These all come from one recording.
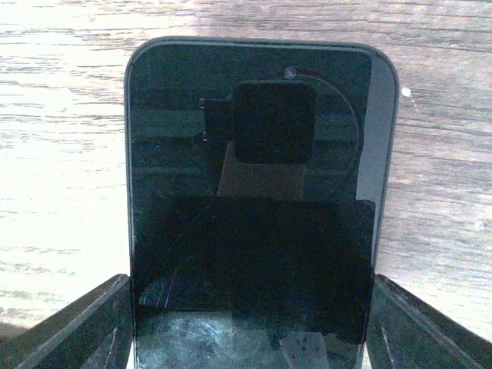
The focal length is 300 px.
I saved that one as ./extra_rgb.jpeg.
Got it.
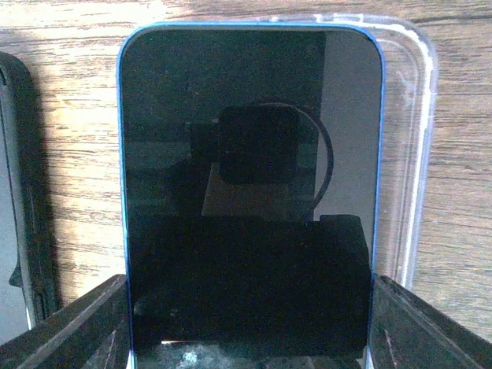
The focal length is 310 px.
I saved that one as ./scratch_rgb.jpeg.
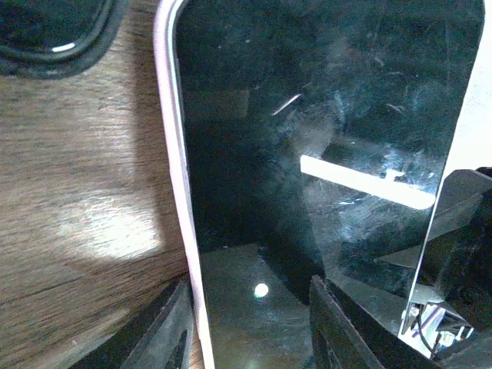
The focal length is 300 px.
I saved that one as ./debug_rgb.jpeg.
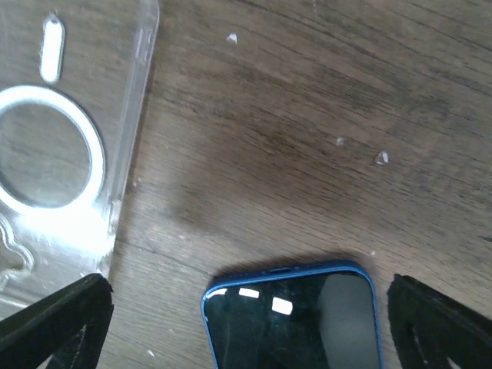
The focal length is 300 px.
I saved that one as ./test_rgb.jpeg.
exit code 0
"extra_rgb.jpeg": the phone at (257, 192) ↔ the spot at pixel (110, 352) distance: 5.9 cm
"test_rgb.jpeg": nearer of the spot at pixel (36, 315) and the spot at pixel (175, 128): the spot at pixel (36, 315)
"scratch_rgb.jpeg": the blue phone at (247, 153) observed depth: 8.3 cm
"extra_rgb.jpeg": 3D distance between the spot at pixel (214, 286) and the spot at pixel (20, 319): 10.8 cm
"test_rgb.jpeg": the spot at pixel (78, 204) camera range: 12.7 cm
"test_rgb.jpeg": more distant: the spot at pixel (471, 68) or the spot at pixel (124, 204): the spot at pixel (124, 204)
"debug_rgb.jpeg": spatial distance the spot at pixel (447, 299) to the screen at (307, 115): 12.6 cm
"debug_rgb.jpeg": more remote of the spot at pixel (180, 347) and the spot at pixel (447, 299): the spot at pixel (447, 299)
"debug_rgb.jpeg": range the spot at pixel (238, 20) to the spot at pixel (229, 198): 4.3 cm
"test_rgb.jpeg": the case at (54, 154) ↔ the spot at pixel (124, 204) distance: 3.5 cm
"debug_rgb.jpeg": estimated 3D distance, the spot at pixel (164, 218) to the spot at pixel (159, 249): 0.9 cm
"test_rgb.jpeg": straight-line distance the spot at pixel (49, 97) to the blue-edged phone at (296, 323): 13.5 cm
